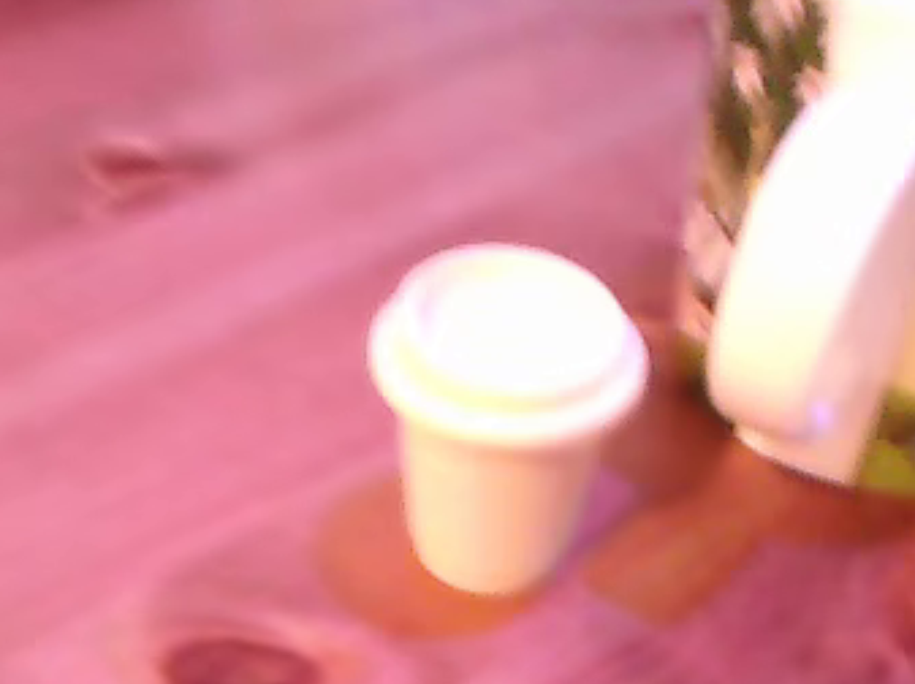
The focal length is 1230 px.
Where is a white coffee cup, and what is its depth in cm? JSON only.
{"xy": [506, 356], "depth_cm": 15.4}
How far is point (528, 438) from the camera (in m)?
0.150
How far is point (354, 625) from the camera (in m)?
0.181
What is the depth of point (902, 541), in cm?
19.5
